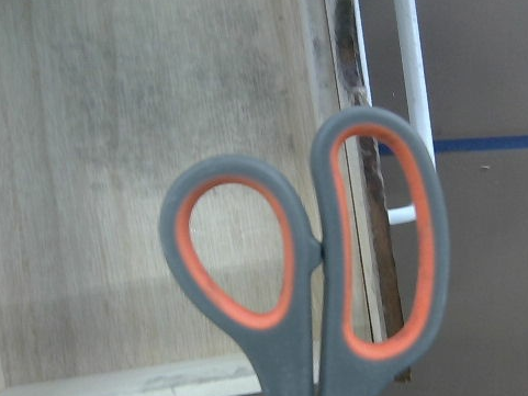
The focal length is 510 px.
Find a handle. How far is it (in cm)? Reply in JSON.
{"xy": [358, 369], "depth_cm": 14.4}
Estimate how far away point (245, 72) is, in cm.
29.9
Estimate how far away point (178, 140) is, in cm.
30.1
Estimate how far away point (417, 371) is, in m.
0.413
